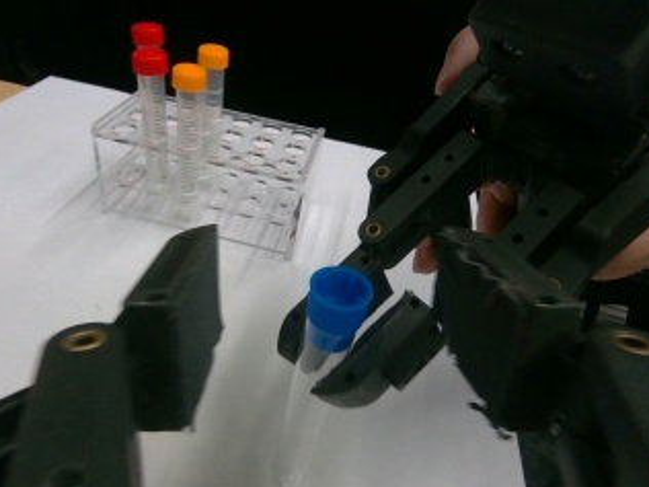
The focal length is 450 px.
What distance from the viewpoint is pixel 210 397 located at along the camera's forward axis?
0.240m

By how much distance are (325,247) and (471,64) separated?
0.211 metres

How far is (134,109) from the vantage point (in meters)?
0.325

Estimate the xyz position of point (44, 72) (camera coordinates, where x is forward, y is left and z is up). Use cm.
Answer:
(123.0, 81.7, 49.8)

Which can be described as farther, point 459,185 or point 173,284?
point 459,185

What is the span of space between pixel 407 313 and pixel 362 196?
306mm

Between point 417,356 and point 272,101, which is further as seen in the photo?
point 272,101

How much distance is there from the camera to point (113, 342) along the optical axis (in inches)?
2.67

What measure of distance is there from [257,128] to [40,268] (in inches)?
7.17

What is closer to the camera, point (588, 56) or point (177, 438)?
point (588, 56)

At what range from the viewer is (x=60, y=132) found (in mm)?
415

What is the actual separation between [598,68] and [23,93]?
538 millimetres

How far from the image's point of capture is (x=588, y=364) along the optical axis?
66 millimetres

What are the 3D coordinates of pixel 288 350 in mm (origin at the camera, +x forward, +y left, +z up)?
(134, 11, -32)

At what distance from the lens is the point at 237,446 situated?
0.222 m

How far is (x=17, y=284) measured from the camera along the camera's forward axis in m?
0.269

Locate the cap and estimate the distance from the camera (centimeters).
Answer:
[339,305], 11.4 centimeters

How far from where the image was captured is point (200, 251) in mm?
92
